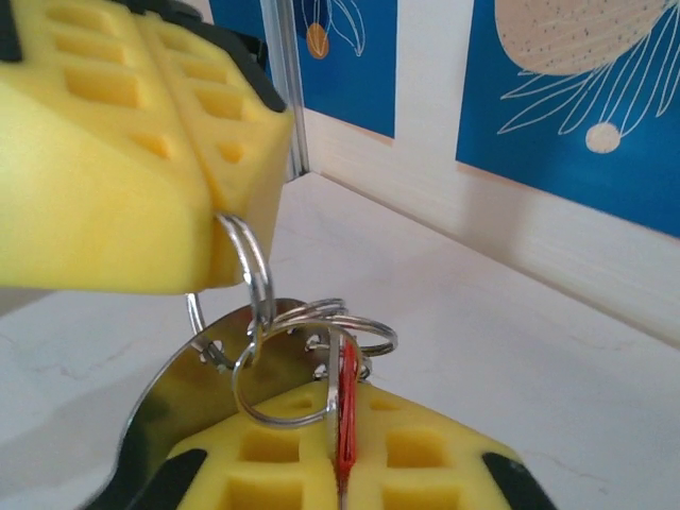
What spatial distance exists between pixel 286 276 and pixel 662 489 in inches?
19.60

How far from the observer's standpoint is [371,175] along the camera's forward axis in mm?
803

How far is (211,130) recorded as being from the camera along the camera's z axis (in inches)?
2.67

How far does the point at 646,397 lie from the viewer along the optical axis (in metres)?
0.451

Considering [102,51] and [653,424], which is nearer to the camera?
[102,51]

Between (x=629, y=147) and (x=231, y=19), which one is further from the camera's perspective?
(x=231, y=19)

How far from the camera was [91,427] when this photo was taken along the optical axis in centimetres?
46.6

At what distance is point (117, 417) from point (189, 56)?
0.505 m

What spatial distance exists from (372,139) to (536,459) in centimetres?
55.4

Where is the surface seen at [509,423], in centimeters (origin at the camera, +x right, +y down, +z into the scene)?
(18.3, 17.9, 44.1)

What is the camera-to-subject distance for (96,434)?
1.510ft

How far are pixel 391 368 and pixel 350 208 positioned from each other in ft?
1.200

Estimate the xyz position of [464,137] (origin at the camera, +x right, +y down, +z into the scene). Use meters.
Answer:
(0.186, -0.172, 0.609)

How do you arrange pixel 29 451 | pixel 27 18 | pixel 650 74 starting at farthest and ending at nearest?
1. pixel 29 451
2. pixel 650 74
3. pixel 27 18

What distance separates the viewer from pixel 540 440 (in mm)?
425

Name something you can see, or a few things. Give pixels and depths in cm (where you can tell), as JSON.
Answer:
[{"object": "thin steel ring", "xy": [253, 269]}, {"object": "keys", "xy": [343, 421], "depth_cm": 7.1}, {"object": "shiny curved band", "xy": [170, 395]}]

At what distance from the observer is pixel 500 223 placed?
0.629 meters

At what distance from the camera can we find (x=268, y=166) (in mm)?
71
